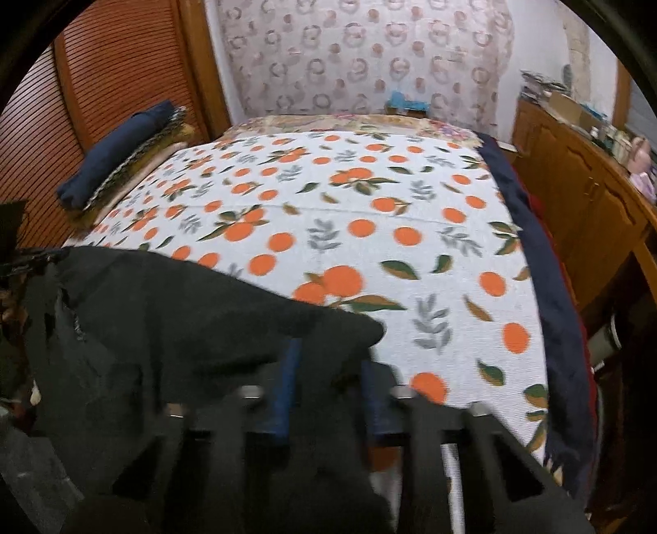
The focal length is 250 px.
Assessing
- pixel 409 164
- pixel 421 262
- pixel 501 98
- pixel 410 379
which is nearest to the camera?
pixel 410 379

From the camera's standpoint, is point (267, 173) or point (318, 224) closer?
point (318, 224)

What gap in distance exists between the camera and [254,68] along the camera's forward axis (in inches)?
58.43

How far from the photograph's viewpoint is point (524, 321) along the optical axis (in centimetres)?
10.7

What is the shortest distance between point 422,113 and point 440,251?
1753mm

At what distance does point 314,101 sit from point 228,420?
2.16 meters

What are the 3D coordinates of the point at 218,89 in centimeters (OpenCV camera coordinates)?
(-90.0, -160.9, 154.7)

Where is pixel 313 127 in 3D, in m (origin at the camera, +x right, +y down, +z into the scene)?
(-0.056, -0.705, 1.019)

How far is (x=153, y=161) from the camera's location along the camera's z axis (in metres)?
0.34

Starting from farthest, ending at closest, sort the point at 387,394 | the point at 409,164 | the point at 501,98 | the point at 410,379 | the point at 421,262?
the point at 501,98 > the point at 409,164 > the point at 421,262 > the point at 410,379 > the point at 387,394

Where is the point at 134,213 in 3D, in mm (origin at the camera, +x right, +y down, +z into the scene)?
(-225, -81, 231)

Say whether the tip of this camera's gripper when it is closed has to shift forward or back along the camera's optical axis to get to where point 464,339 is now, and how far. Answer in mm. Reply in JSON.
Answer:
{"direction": "back", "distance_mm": 21}

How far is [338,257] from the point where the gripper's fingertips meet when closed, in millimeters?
55

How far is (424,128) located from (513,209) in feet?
2.11

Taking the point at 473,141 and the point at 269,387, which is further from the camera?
the point at 473,141

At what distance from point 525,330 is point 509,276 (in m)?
0.04

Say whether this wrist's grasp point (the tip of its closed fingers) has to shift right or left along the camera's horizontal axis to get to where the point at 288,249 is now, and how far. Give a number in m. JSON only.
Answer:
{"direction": "left", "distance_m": 0.025}

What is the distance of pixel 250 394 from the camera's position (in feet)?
0.24

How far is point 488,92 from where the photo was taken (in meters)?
1.16

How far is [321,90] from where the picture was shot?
156.7cm

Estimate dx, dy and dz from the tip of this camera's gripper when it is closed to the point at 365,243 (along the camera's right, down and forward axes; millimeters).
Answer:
(23, -60, 25)

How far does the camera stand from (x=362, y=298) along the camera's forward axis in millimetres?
129

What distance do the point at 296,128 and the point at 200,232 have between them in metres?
1.09

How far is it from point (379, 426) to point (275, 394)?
0.112 feet

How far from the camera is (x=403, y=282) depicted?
133 millimetres

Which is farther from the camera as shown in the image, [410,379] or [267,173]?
[267,173]

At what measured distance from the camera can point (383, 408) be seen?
71 millimetres
